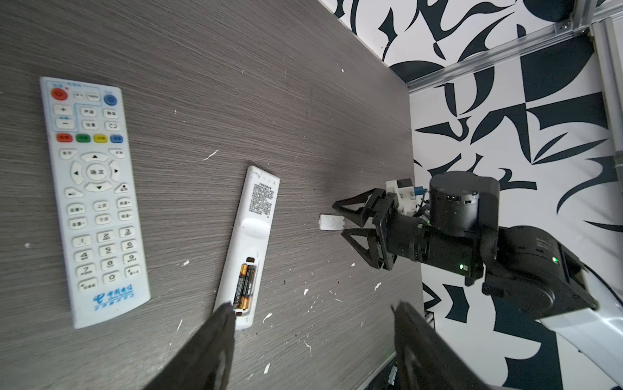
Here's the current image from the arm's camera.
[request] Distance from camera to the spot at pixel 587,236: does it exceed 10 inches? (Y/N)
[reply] Y
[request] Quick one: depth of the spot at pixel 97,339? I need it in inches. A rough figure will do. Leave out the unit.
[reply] 8
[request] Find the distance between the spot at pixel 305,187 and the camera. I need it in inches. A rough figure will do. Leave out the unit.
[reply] 16
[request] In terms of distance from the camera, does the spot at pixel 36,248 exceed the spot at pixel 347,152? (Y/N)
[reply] N
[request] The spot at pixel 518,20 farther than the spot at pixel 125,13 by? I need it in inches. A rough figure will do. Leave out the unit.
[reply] 14
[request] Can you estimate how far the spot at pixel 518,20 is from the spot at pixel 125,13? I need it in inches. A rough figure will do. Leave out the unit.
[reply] 33
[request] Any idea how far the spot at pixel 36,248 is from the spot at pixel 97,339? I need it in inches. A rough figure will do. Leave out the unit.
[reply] 3
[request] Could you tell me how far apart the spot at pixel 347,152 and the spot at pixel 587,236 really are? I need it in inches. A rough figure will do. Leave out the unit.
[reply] 24
